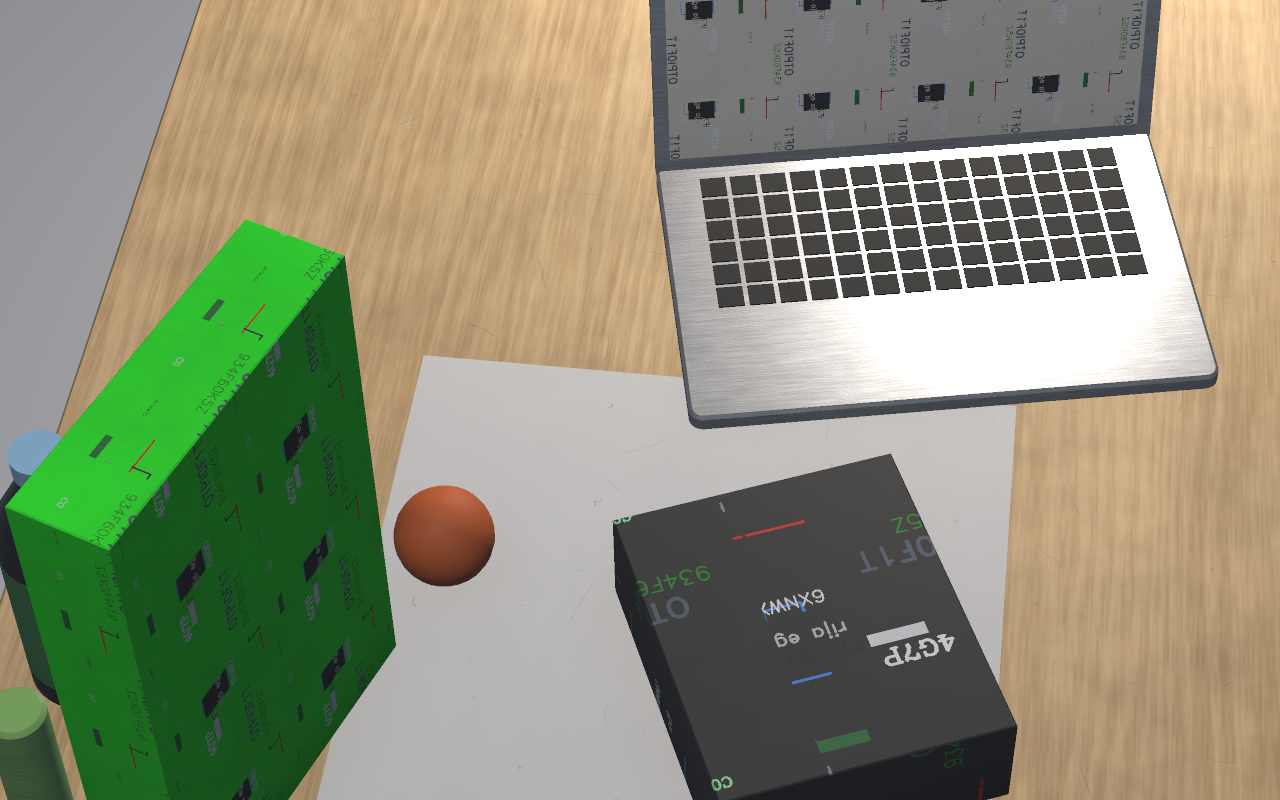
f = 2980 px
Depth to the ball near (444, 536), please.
1.64 m

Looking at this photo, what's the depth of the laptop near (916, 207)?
1.86 m

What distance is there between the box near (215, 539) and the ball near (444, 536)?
0.26 m

